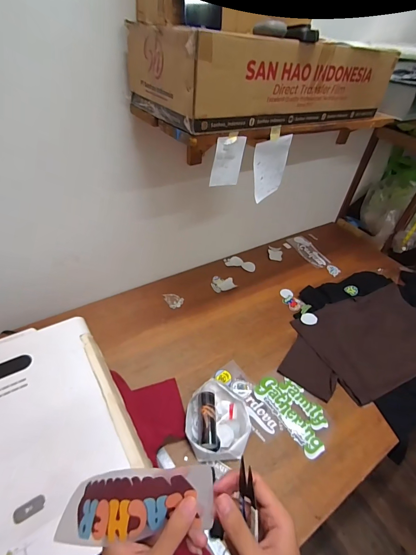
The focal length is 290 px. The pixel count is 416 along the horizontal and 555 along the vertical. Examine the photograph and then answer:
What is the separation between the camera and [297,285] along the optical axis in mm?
1283

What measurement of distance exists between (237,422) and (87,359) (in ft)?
1.437

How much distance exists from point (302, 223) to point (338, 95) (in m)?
0.894

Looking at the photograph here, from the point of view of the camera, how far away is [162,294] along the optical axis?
116.2 cm

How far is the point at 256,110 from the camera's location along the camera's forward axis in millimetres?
610

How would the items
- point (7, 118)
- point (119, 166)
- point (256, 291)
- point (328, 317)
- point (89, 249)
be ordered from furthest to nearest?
1. point (256, 291)
2. point (328, 317)
3. point (89, 249)
4. point (119, 166)
5. point (7, 118)

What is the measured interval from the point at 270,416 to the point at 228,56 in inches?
34.28

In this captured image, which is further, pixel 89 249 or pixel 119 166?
pixel 89 249

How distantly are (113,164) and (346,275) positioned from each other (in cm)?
108.7

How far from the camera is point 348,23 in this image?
98.6cm

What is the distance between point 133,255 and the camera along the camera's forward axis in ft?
3.686

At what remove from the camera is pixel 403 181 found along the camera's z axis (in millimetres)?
1539

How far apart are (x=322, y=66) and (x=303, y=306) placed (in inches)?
31.27

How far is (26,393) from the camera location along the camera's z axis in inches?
25.45

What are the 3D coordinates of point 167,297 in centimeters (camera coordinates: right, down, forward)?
(-16.0, 8.0, 115.0)

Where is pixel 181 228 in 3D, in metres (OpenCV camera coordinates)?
(-0.106, -0.195, 1.159)

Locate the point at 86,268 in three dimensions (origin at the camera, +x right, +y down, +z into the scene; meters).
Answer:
(-0.434, -0.032, 1.040)

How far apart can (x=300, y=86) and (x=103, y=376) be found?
2.604 ft

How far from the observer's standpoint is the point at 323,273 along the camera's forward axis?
1.363 meters

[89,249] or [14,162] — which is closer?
[14,162]

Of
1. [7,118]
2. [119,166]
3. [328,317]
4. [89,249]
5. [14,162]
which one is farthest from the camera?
[328,317]

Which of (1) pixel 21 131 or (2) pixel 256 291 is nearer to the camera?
(1) pixel 21 131

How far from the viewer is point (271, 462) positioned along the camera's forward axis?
0.760m
